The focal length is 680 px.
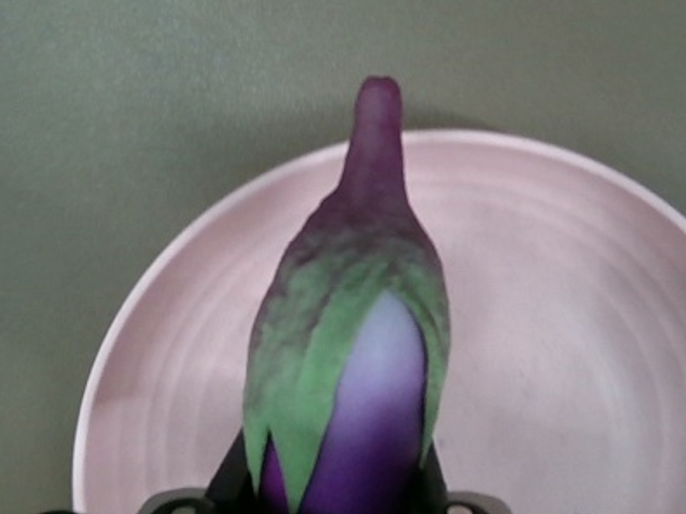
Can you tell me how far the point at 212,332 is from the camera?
7.59 inches

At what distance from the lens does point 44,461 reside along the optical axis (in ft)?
0.705

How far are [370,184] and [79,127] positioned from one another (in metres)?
0.116

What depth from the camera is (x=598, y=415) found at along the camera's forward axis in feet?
0.638

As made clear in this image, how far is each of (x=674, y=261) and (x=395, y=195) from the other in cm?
9.8

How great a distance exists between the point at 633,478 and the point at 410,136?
121mm

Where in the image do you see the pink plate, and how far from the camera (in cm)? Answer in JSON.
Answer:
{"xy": [634, 348], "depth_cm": 18.9}

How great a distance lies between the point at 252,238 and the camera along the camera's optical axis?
18.4 centimetres

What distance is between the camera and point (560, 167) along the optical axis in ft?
0.557

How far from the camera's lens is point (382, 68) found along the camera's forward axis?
0.630 feet

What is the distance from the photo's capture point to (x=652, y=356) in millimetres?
188

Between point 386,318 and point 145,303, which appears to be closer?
point 386,318

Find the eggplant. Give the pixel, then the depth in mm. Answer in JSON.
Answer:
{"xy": [346, 365], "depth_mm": 102}

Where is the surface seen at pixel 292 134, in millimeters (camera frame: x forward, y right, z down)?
(196, -14, -36)

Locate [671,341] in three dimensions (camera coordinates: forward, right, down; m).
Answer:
(0.185, 0.092, 0.024)

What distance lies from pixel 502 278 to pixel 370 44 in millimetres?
77

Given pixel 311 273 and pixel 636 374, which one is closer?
pixel 311 273

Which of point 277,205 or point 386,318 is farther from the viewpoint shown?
point 277,205

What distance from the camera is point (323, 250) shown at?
10.9cm
